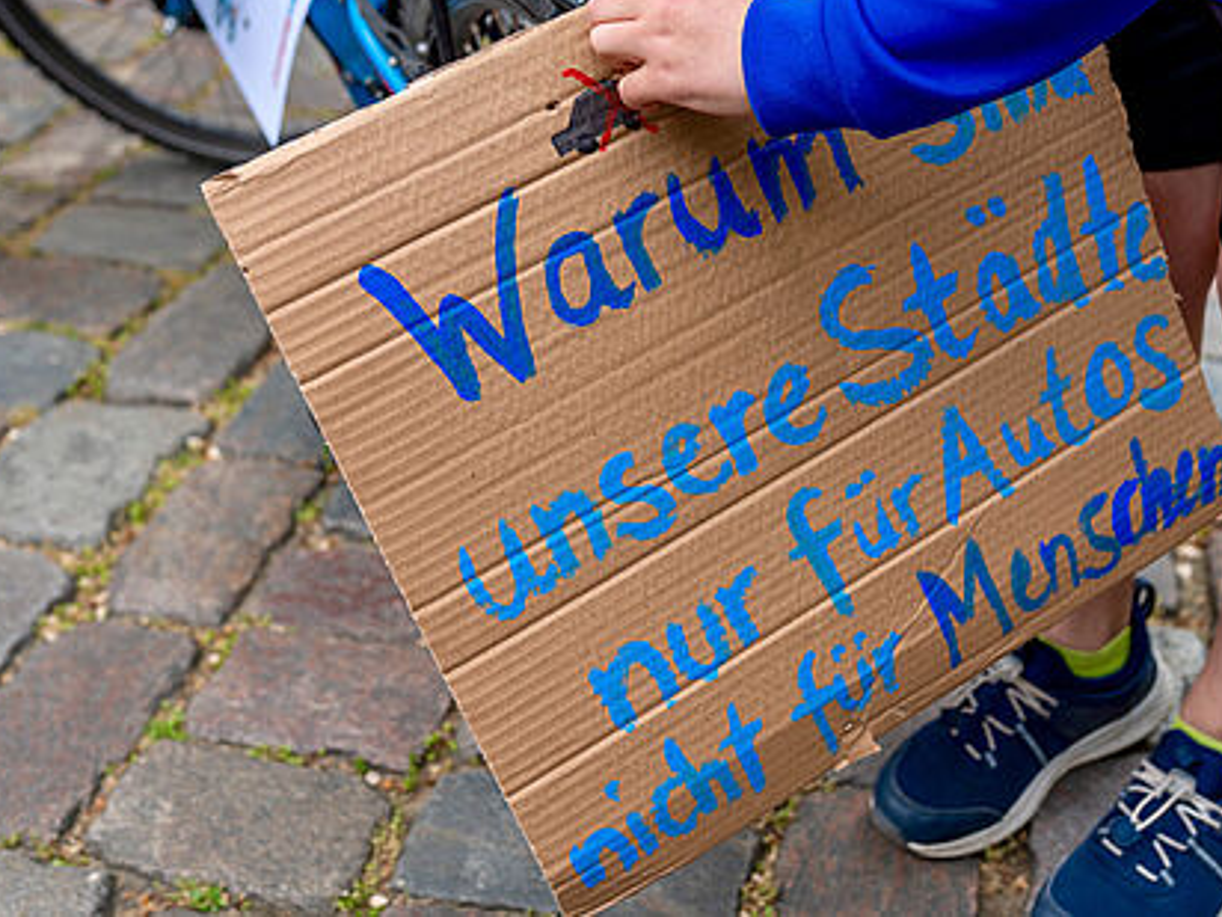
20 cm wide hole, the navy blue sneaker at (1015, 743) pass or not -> yes
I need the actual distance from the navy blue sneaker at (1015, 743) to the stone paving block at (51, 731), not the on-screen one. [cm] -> 59.1 cm
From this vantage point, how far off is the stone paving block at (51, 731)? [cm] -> 154.4 cm
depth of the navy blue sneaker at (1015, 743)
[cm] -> 147.2 cm
